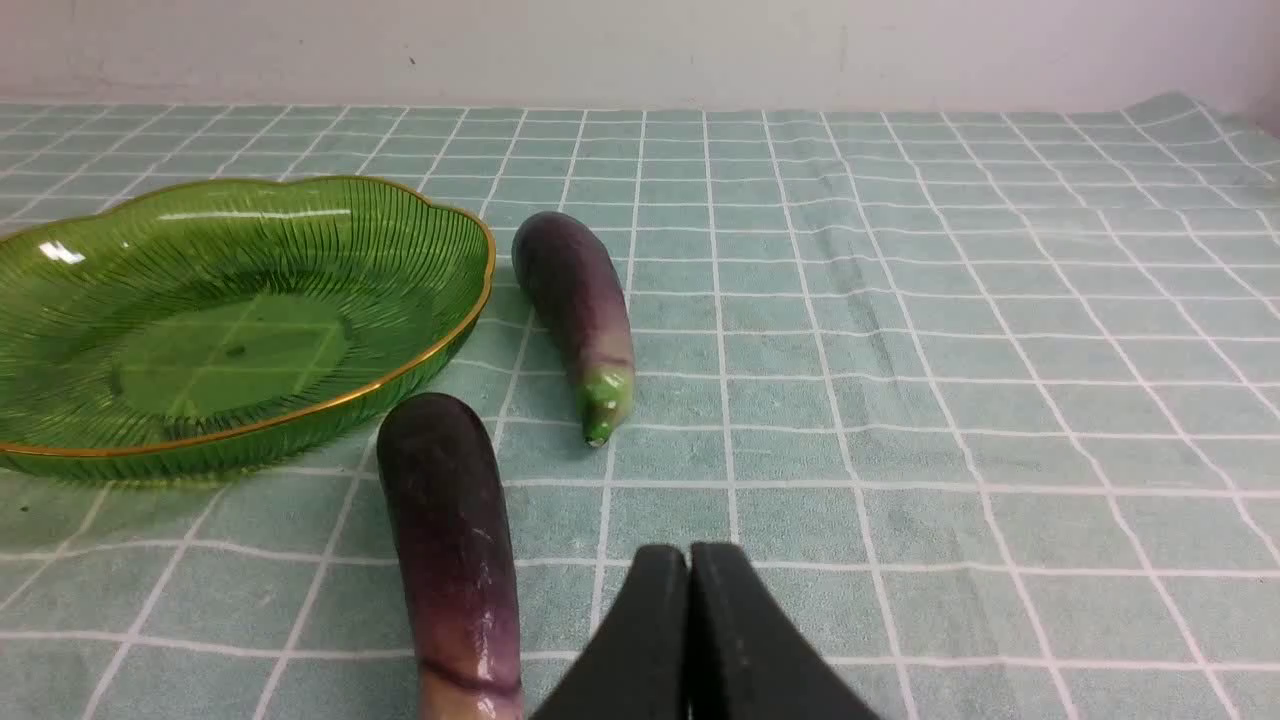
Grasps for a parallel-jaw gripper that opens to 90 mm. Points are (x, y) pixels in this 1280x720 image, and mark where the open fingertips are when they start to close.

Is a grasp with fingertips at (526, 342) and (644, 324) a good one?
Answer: Yes

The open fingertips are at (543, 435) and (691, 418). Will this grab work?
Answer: No

